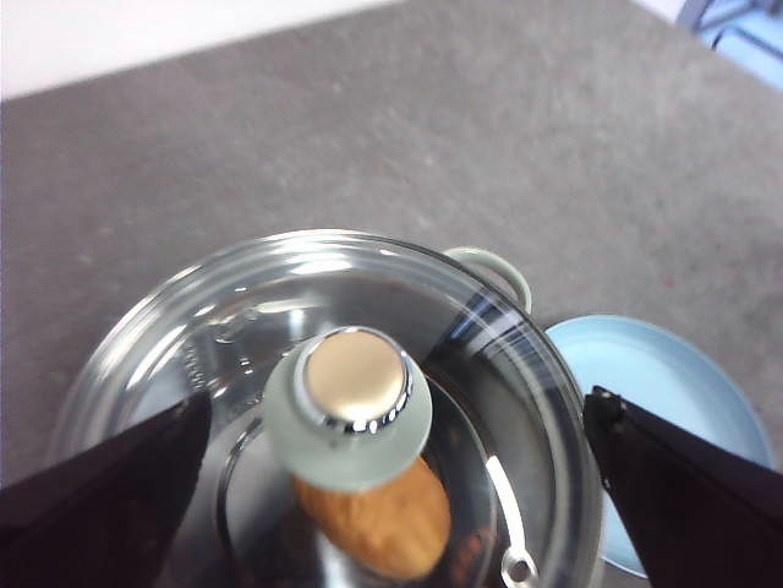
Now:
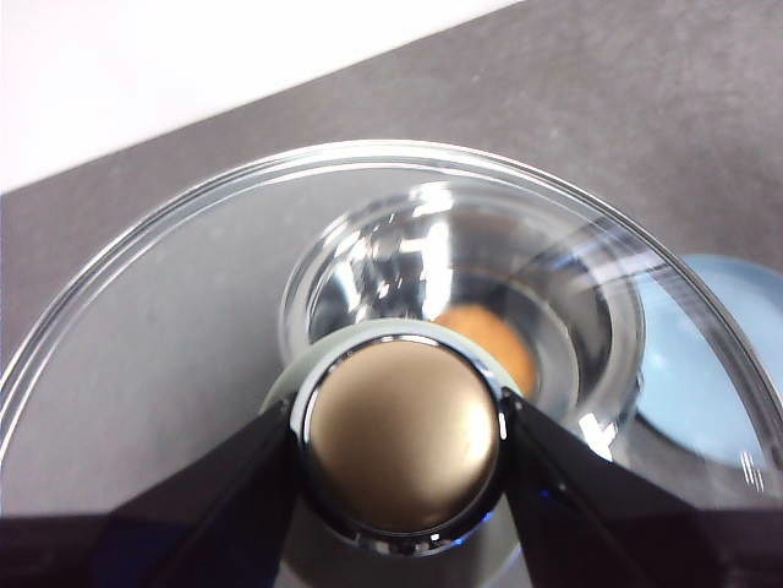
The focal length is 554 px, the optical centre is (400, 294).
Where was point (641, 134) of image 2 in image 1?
[519, 167]
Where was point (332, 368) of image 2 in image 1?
moved
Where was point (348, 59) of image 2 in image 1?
[175, 47]
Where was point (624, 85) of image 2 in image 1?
[497, 110]
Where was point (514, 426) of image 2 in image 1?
on the gripper
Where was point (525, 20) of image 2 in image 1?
[388, 25]
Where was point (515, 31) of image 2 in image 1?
[378, 36]
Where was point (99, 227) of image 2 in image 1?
out of view
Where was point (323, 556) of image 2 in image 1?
moved
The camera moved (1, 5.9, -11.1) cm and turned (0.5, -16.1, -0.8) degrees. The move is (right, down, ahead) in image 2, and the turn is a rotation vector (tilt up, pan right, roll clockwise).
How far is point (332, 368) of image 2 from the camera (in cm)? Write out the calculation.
Match in image 1: it moved, so can't triangulate
Estimated depth ≈ 11.1 cm
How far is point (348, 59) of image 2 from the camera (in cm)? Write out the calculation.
Match in image 1: (175, 47)
Lens distortion: small
Corrected for the turn = (175, 47) rotated by (-0.5, 16.1, 0.8) degrees = (345, 67)
Parallax in y = 67 − 59 = 8 px, too small to triangulate
Estimated depth ≈ 78.9 cm
